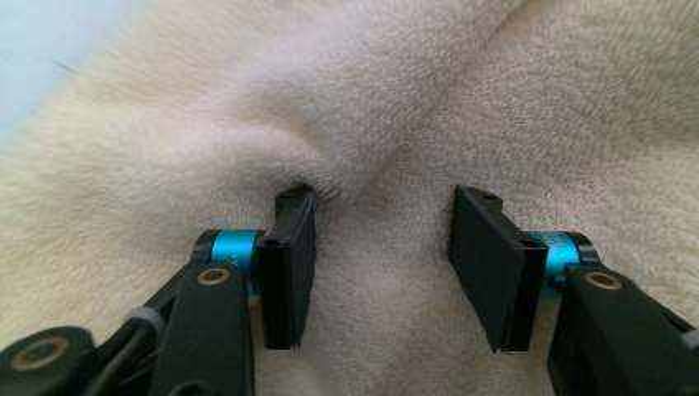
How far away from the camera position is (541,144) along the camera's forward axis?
0.111m

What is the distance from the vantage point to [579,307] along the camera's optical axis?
6.6 centimetres

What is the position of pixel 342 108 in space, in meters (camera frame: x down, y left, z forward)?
(-0.028, 0.002, 0.112)

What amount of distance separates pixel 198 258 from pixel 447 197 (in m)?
0.076

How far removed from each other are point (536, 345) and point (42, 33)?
0.228 metres

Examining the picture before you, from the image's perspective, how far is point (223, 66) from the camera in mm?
161

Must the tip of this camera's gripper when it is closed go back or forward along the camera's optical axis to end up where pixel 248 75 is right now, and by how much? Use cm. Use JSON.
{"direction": "forward", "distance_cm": 3.5}

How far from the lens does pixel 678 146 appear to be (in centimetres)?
10.3

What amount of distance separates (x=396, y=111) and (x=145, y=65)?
0.401ft

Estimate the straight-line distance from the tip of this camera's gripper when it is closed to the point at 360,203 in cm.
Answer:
1.2

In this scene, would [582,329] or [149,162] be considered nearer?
[582,329]

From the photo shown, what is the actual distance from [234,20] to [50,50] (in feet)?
0.266

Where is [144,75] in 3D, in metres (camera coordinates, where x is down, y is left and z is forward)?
(-0.055, 0.091, 0.158)

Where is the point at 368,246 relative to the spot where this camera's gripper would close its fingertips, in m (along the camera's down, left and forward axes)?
(0.008, 0.004, 0.003)

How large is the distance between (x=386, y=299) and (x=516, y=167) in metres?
0.058

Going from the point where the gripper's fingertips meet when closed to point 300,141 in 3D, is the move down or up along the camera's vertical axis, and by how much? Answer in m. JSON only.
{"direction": "up", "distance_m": 0.026}

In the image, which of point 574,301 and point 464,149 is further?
point 464,149

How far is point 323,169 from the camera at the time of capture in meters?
0.115

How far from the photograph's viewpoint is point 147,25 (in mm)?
166

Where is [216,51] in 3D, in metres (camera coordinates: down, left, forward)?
(-0.067, 0.061, 0.163)

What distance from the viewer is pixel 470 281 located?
92 millimetres

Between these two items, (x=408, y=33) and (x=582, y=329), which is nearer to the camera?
(x=582, y=329)

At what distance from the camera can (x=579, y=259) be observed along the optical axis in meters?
0.080

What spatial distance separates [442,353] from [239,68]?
0.137 meters

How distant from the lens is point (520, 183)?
4.46 inches
